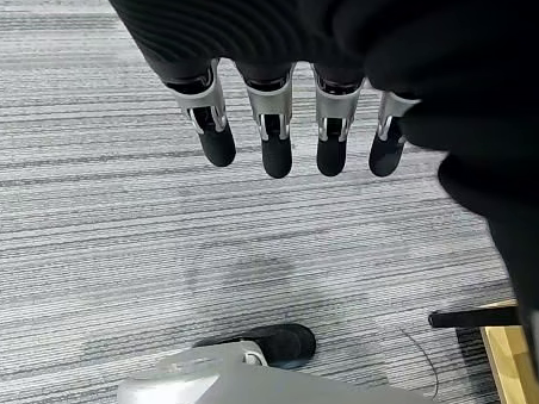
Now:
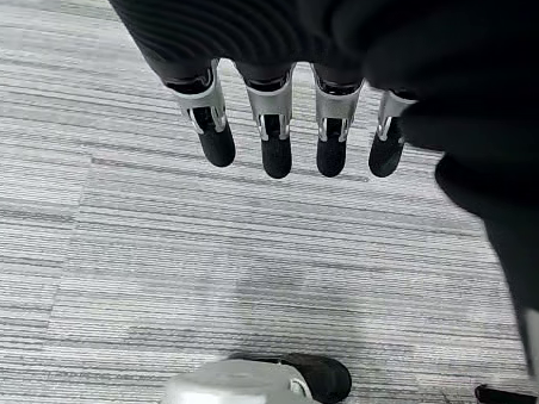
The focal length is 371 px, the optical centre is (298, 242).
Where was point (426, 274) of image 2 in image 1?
[366, 225]
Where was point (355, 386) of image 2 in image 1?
[320, 343]
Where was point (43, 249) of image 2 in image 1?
out of view
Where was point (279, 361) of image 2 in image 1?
[241, 339]
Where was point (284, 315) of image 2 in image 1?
[238, 294]
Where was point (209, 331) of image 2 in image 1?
[166, 328]
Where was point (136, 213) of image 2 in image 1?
[61, 229]
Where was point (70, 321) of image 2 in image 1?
[19, 352]
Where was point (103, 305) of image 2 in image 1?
[49, 329]
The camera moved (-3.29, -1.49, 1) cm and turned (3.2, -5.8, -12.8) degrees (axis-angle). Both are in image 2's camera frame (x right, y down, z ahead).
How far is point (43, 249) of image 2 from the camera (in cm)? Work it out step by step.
Same point in image 1: out of view, so can't triangulate
Estimated depth ≈ 54.0 cm
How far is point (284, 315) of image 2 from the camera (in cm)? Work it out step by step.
Same point in image 1: (238, 294)
Lens distortion: small
With the camera's turn undone = (238, 294) rotated by (-3.2, 5.8, 12.8) degrees = (263, 304)
Parallax in x = 263 - 284 = -21 px
Pixels from centre = 263 - 298 = -35 px
Depth = (focal length * move right - pixels from centre * move ahead) / parallax = (371 * (-3.29) - (-35) * 1) / (-21) = (-1220.59 - (-35)) / (-21) = -1185.59 / (-21) = 56.5 cm
